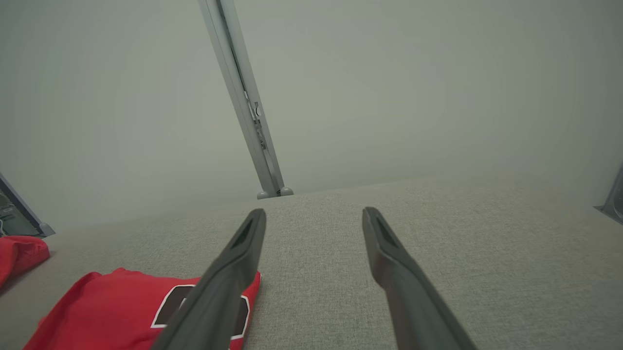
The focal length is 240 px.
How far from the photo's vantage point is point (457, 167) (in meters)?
0.656

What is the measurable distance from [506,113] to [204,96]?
0.772m

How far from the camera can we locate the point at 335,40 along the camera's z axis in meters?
0.548

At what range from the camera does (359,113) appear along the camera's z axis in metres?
0.622

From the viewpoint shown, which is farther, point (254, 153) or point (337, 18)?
point (254, 153)

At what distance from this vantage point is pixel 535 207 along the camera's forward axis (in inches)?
11.87

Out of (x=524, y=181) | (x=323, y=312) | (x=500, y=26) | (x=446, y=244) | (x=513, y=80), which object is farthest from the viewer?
(x=513, y=80)

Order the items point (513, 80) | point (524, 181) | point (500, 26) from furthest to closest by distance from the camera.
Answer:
point (513, 80), point (500, 26), point (524, 181)

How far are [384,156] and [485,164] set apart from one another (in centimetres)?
27.0

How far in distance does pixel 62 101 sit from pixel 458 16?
3.480 feet

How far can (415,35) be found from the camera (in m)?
0.525

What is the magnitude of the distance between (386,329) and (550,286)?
0.155 meters

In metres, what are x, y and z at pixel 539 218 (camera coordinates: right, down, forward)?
(0.278, 0.030, 0.282)

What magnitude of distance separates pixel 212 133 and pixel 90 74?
1.176ft

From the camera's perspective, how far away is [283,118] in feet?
2.141

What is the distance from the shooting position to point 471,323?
0.620ft

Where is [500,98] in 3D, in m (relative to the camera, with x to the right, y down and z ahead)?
(0.455, -0.228, 0.562)

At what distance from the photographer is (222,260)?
7.6 cm

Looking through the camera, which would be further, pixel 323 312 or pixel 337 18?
pixel 337 18

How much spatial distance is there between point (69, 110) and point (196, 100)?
0.407 m

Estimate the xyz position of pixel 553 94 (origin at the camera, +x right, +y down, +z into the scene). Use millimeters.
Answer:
(573, -235, 540)

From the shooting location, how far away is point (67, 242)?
458 millimetres
